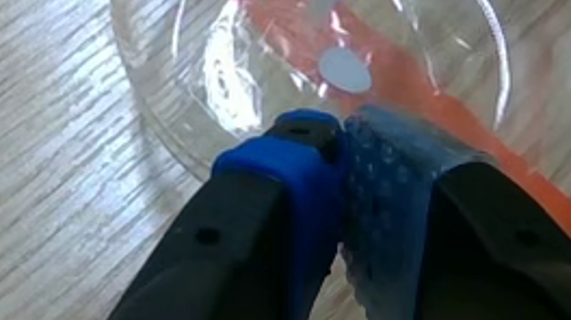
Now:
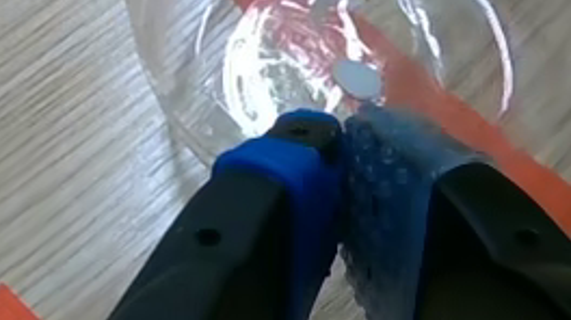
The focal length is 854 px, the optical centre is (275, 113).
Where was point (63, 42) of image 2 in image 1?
[17, 21]
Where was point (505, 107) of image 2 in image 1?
[501, 109]
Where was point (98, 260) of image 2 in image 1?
[66, 275]
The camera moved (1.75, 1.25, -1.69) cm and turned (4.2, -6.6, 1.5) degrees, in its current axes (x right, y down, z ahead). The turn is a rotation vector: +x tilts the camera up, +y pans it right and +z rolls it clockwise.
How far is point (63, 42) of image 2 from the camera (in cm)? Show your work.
Same point in image 1: (17, 21)
Lens distortion: small
Without the rotation = (17, 21) rotated by (-4.2, 6.6, -1.5) degrees = (121, 91)
Disparity in x = 121 − 63 = 58 px
Pixels from centre = 121 − 275 = -154 px
Depth = (focal length × move right − pixels from centre × move ahead) ÷ disparity = (854 × 1.75 − (-154) × (-1.69)) ÷ 58 = (1494.5 − 260.26) ÷ 58 = 1234.24 ÷ 58 = 21.3 cm
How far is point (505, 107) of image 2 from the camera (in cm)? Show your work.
Same point in image 1: (501, 109)
Lens distortion: small
Without the rotation = (501, 109) rotated by (-4.2, 6.6, -1.5) degrees = (611, 165)
Disparity in x = 611 − 505 = 106 px
Pixels from centre = 611 − 275 = 336 px
Depth = (focal length × move right − pixels from centre × move ahead) ÷ disparity = (854 × 1.75 − 336 × (-1.69)) ÷ 106 = (1494.5 − (-567.84)) ÷ 106 = 2062.34 ÷ 106 = 19.5 cm
